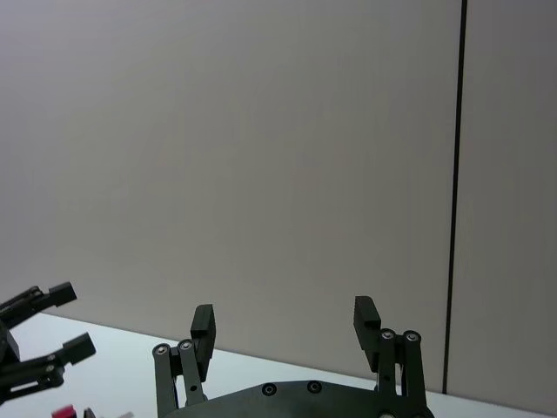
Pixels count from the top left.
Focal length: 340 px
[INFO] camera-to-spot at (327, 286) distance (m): 0.409
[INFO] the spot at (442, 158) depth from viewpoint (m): 0.321
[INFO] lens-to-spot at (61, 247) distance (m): 0.584
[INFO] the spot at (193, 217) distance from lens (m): 0.457
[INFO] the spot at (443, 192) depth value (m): 0.329
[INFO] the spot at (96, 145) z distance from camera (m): 0.488
